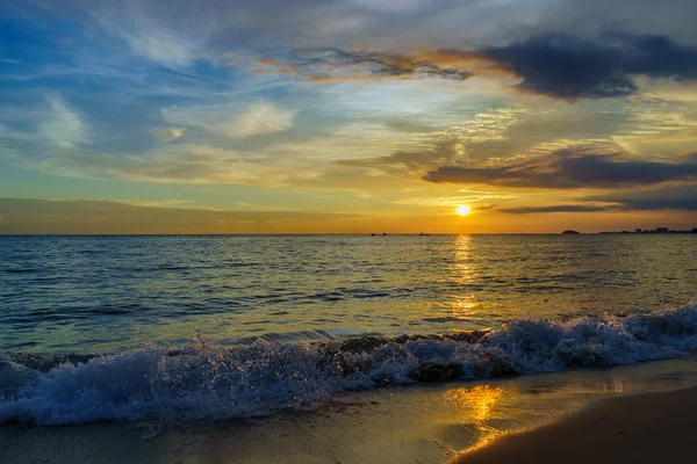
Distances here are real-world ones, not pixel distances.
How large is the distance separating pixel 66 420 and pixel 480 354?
7.59m

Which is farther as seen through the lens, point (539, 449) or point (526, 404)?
point (526, 404)

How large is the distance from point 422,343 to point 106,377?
241 inches

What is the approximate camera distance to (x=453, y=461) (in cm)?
543

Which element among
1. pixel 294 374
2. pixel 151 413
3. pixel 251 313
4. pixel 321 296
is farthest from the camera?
pixel 321 296

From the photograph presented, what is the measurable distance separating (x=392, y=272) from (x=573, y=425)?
96.7ft

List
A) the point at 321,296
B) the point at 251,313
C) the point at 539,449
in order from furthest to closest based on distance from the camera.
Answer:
the point at 321,296
the point at 251,313
the point at 539,449

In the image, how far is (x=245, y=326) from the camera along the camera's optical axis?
49.8 ft

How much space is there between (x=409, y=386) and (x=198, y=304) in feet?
43.1

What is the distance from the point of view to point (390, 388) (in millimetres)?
8797

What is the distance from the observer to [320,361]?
9648mm

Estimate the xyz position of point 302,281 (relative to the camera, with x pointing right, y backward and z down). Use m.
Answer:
(-2.71, -28.78, 2.91)

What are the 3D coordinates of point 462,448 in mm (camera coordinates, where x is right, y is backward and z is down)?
(1363, -5812, 2581)

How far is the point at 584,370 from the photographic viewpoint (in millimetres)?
10250

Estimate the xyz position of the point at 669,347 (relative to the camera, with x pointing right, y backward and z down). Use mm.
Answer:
(8056, -12234, 2899)

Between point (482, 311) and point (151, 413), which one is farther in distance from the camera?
point (482, 311)

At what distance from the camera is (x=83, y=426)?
698cm

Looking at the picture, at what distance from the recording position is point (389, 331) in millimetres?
14367

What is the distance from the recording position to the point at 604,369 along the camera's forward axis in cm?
1035

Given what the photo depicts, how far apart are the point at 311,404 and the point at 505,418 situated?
2956 mm

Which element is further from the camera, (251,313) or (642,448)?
(251,313)

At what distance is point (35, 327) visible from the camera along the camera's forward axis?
49.2ft

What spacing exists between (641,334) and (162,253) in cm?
5980
